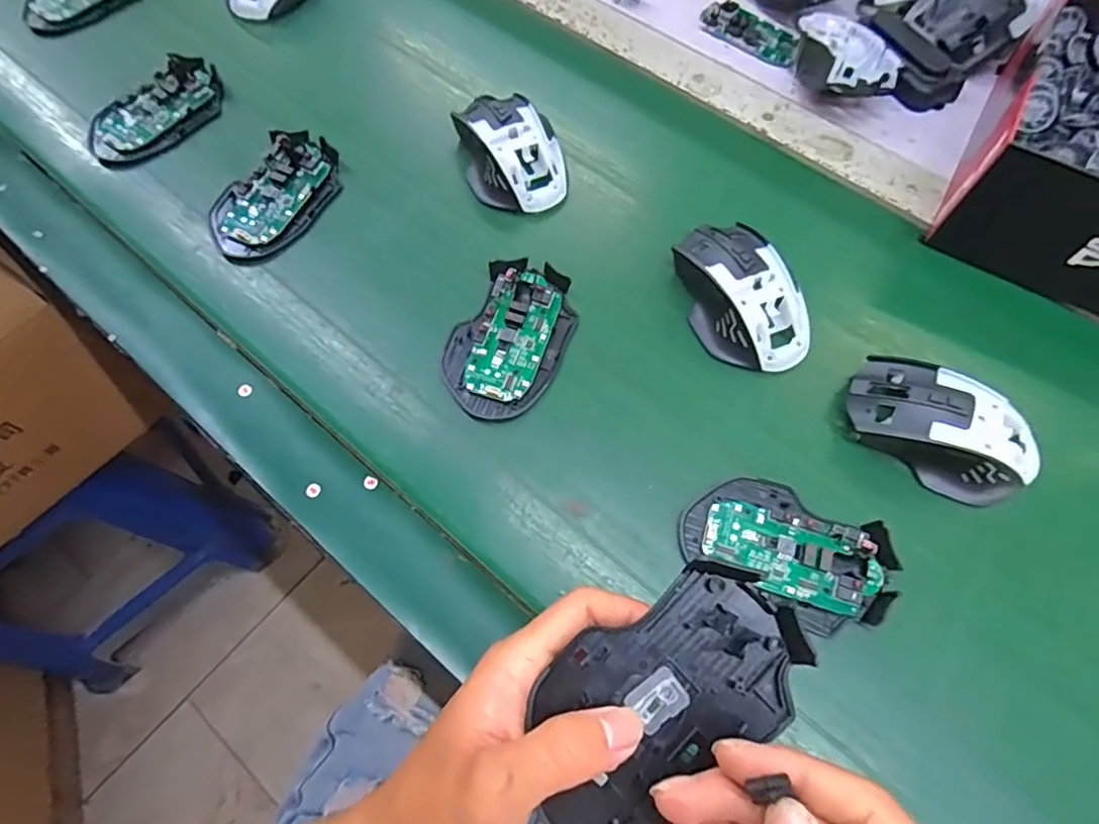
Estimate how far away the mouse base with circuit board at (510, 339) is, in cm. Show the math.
Endpoints: (552, 266), (468, 415)
Physical size ≈ 11.4 cm
Size in pixels = sqrt((552 - 468)^2 + (415 - 266)^2) = 171 px
Focal length ≈ 590 px
Depth = focal length * physical size / size in pixels = 590 * 11.4 / 171 = 39.3 cm
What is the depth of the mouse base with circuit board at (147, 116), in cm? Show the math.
Endpoints: (98, 161), (215, 66)
Physical size ≈ 12.2 cm
Size in pixels = sqrt((215 - 98)^2 + (161 - 66)^2) = 151 px
Depth = focal length * physical size / size in pixels = 590 * 12.2 / 151 = 47.7 cm
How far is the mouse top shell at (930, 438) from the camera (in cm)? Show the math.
Endpoints: (847, 381), (1037, 476)
Physical size ≈ 12.9 cm
Size in pixels = sqrt((1037 - 847)^2 + (476 - 381)^2) = 212 px
Depth = focal length * physical size / size in pixels = 590 * 12.9 / 212 = 35.9 cm
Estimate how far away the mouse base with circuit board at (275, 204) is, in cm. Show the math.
Endpoints: (325, 138), (223, 255)
Physical size ≈ 11.6 cm
Size in pixels = sqrt((325 - 223)^2 + (255 - 138)^2) = 155 px
Depth = focal length * physical size / size in pixels = 590 * 11.6 / 155 = 44.2 cm
